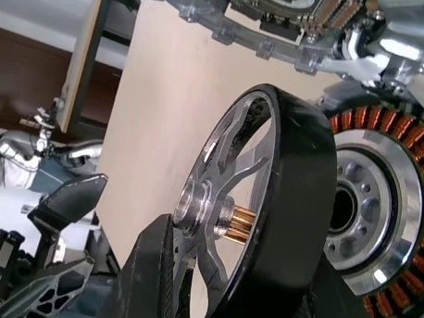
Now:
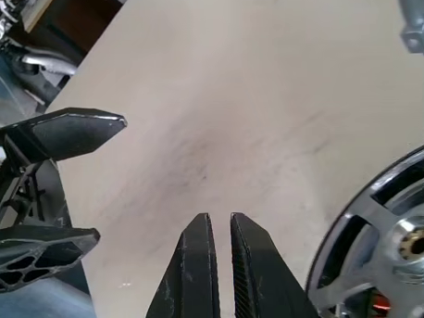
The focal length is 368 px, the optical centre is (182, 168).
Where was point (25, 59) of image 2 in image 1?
[71, 155]
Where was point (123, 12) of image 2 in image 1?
[121, 85]
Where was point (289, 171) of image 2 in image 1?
hidden
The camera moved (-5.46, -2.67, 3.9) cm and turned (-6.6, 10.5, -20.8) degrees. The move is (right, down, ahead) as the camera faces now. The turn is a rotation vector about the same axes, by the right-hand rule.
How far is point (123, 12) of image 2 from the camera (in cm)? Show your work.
In image 1: (121, 85)
Lens distortion: small
Corrected for the turn = (121, 85) rotated by (6.6, -10.5, 20.8) degrees = (92, 5)
Disparity in x = 92 - 123 = -31 px
Pixels from centre = 92 - 182 = -90 px
Depth = (focal length * move right - pixels from centre * move ahead) / disparity = (368 * (-5.46) - (-90) * 3.9) / (-31) = (-2009.28 - (-351)) / (-31) = -1658.28 / (-31) = 53.5 cm
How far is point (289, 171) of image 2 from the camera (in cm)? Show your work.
In image 1: hidden, so can't triangulate
Estimated depth ≈ 19.6 cm
